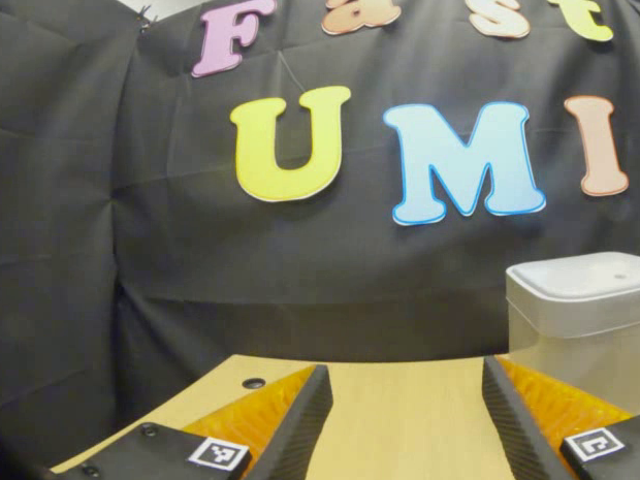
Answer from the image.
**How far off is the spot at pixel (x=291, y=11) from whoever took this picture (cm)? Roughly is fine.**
82 centimetres

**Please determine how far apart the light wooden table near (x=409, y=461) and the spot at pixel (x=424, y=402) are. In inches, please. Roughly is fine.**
8 inches

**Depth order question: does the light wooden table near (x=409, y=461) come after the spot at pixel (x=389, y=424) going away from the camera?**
No

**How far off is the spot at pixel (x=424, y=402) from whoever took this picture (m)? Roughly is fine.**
0.57 metres

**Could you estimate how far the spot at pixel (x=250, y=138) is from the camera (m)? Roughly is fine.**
0.84 metres

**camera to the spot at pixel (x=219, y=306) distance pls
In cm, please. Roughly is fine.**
91 centimetres

